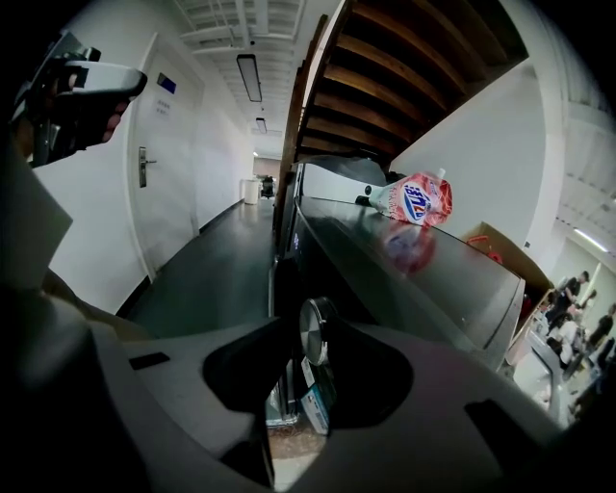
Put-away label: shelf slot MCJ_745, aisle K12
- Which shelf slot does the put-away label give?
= Slot MCJ_745
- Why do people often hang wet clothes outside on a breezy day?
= Moving air helps the water evaporate, so the clothes dry faster.
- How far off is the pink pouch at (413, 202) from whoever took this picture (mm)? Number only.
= 386
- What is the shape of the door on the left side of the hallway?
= A tall rectangle
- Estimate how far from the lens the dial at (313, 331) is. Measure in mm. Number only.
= 118
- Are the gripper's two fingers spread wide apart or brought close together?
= The fingers are brought close together.
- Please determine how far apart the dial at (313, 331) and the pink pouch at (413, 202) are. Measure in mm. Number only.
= 470
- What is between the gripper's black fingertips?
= A round silver knob is between the gripper's fingertips.
